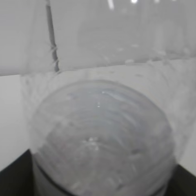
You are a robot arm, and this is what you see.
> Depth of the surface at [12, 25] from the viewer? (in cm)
29 cm
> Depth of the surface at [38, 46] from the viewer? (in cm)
32 cm
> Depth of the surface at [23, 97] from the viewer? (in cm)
30 cm
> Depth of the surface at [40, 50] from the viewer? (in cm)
32 cm
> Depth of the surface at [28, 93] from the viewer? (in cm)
30 cm
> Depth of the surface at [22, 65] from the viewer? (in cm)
33 cm
